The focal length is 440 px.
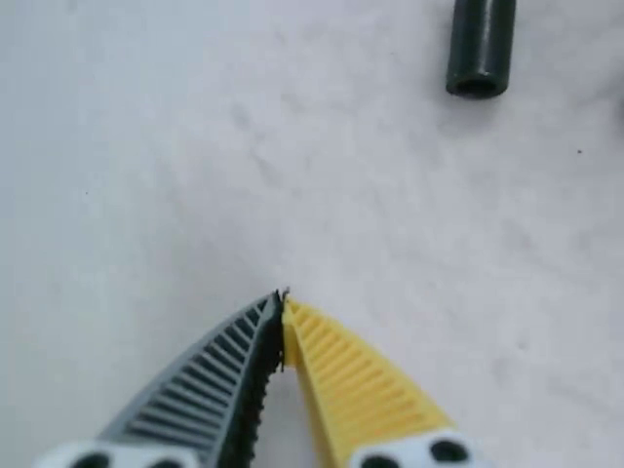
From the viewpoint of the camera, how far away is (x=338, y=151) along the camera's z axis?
6.21 inches

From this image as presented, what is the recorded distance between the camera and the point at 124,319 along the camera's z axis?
0.189 meters

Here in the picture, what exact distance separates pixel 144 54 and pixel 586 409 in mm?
219

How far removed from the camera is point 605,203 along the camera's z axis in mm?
121

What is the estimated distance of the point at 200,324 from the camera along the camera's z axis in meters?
0.172

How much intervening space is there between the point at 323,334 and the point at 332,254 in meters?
0.046

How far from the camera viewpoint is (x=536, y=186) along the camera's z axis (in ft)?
0.424

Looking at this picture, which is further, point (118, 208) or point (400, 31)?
point (118, 208)

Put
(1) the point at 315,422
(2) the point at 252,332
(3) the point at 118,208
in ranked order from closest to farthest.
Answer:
(1) the point at 315,422 → (2) the point at 252,332 → (3) the point at 118,208

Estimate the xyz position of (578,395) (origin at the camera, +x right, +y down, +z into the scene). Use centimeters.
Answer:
(7.1, 4.3, 11.8)

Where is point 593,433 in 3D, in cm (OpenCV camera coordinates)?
(7.3, 5.2, 11.5)

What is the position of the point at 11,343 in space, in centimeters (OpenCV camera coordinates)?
(-14.9, 5.3, 21.7)

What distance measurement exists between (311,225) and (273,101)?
53mm

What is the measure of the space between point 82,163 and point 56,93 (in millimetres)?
48

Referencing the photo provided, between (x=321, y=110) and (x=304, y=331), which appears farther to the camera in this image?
(x=321, y=110)

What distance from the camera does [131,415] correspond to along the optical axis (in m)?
0.084

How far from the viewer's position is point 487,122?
0.138 metres

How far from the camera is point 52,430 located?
0.646 feet

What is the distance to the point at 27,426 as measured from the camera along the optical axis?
204mm

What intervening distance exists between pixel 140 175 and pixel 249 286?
0.252 feet

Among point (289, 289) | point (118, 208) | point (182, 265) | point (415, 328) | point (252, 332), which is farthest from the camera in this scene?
point (118, 208)

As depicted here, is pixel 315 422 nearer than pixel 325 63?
Yes

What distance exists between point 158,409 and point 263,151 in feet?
0.356
